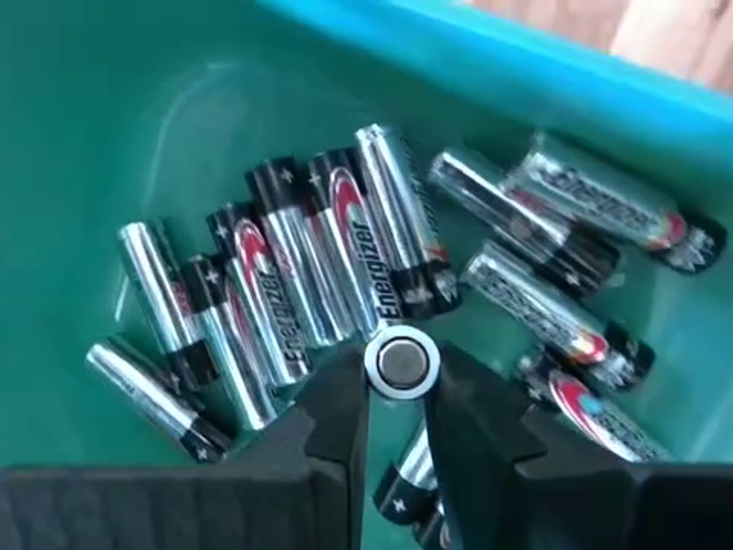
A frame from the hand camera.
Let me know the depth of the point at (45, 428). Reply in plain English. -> The estimated depth of the point at (45, 428) from the camera is 127 mm.
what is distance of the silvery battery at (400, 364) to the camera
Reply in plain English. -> In this image, the depth of the silvery battery at (400, 364) is roughly 91 mm.
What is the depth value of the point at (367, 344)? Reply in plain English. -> The estimated depth of the point at (367, 344) from the camera is 92 mm.
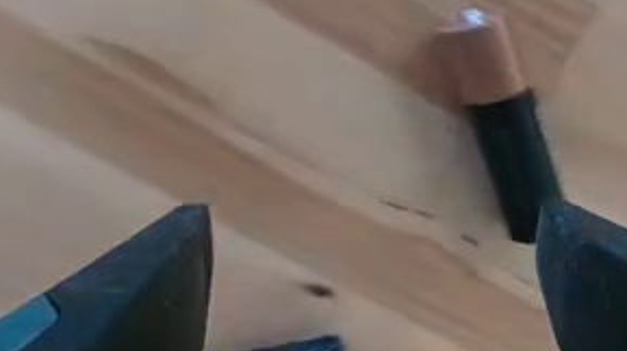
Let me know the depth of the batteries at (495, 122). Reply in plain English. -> The estimated depth of the batteries at (495, 122) from the camera is 149 mm.
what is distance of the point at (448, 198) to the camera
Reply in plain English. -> In this image, the depth of the point at (448, 198) is roughly 160 mm.
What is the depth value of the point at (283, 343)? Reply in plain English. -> The estimated depth of the point at (283, 343) from the camera is 162 mm.
